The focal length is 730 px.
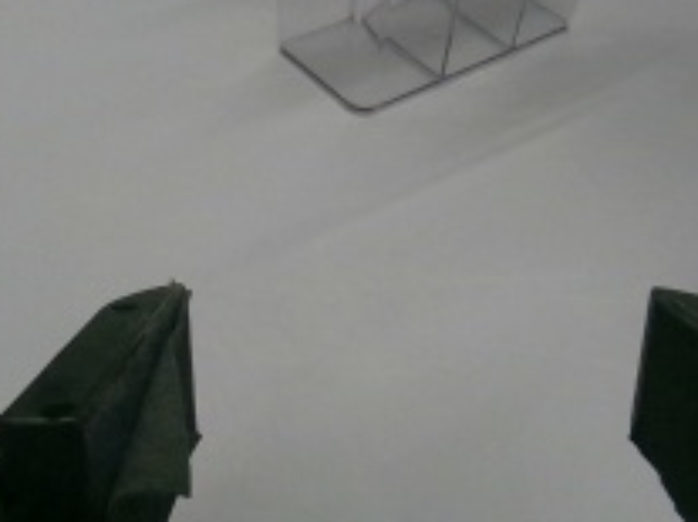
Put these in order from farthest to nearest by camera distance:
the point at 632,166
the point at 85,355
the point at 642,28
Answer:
the point at 642,28, the point at 632,166, the point at 85,355

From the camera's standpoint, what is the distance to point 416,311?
0.224 m

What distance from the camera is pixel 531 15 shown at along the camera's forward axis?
0.315 m

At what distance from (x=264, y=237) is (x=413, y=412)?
78 mm

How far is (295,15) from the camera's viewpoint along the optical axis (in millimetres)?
292

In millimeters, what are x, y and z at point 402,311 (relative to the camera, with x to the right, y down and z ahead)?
(16, 16, 224)

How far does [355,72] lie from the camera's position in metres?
0.284

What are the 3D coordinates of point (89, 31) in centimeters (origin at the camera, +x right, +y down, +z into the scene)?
(-10.9, -9.6, 31.3)

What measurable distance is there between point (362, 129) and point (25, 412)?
0.742ft

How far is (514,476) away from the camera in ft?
0.619

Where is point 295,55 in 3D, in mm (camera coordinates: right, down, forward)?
(-22, -84, 306)

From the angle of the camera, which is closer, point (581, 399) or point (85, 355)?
point (85, 355)

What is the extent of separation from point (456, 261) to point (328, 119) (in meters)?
0.083

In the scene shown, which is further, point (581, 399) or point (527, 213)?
point (527, 213)

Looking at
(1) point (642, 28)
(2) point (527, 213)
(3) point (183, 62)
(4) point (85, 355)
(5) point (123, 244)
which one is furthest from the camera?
(1) point (642, 28)

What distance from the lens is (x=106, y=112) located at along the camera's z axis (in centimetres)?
27.7

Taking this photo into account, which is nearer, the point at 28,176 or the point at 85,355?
the point at 85,355

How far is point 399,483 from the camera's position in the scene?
185mm

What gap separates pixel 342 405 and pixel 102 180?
119 mm

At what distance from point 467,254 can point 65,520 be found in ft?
0.615

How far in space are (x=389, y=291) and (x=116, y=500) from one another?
0.161 meters

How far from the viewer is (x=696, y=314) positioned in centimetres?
8.7

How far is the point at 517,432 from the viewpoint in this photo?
0.648ft
